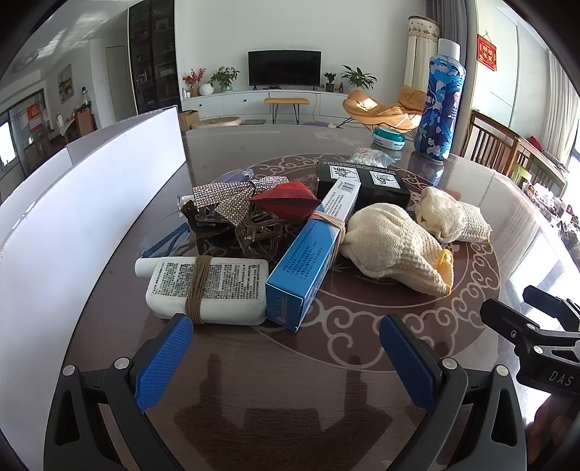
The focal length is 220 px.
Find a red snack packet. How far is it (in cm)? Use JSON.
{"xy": [290, 201], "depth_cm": 12.6}
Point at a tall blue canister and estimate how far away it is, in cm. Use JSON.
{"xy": [434, 136], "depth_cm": 31.3}
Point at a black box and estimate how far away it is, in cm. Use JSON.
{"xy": [381, 185], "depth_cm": 19.4}
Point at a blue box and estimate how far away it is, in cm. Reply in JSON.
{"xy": [293, 285], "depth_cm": 10.2}
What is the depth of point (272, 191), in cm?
12.5
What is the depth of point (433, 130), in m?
0.308
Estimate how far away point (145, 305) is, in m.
0.135
